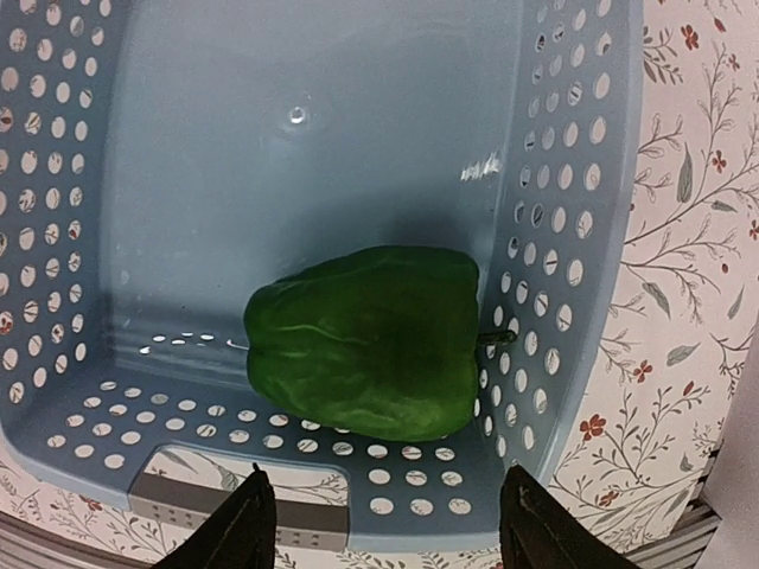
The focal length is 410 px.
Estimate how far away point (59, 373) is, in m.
0.138
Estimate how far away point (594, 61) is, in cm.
10.5
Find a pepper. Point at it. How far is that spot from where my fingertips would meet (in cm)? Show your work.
Where the fingertips would meet: at (386, 488), depth ≈ 9.3 cm
Pepper: at (368, 341), depth ≈ 13.0 cm
Forward = object depth - fingertip depth = 13.0 - 9.3 = 3.7 cm
Right of the fingertips ≈ -0.6 cm
Down from the fingertips ≈ -3.3 cm
Straight-line distance = sqrt(forward^2 + right^2 + down^2) = sqrt(3.7^2 + (-0.6)^2 + (-3.3)^2) = 5.0 cm
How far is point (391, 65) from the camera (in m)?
0.160
